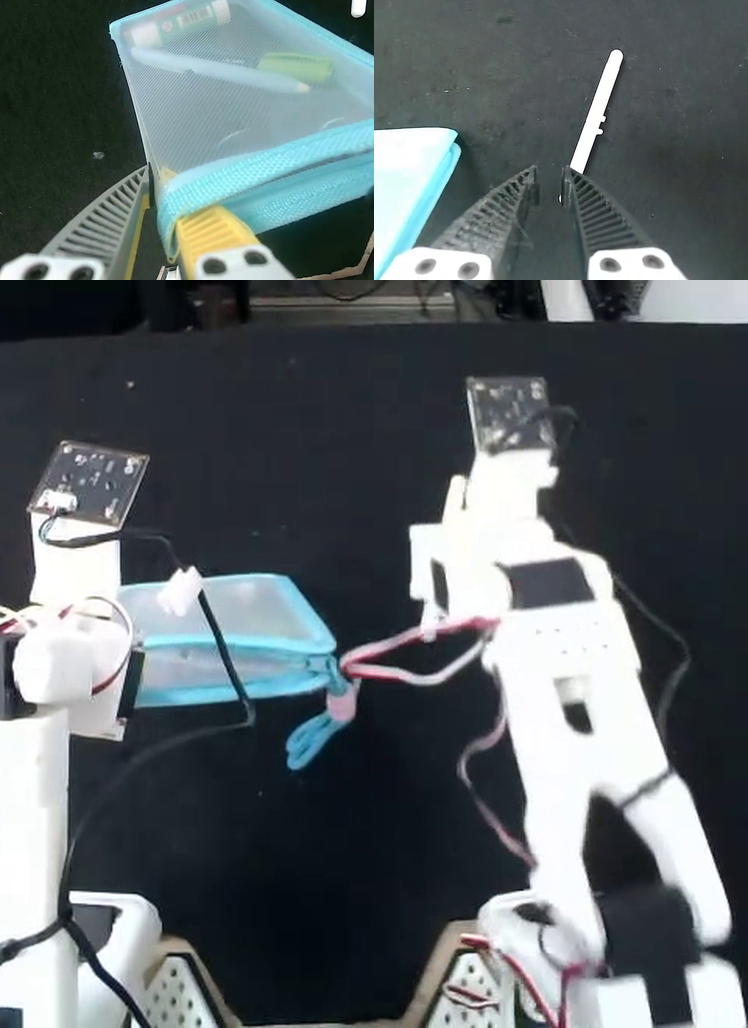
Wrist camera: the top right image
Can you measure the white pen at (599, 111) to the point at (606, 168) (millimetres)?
About 50 millimetres

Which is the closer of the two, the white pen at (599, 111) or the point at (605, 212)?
The point at (605, 212)

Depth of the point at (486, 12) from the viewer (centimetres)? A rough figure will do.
About 26 centimetres

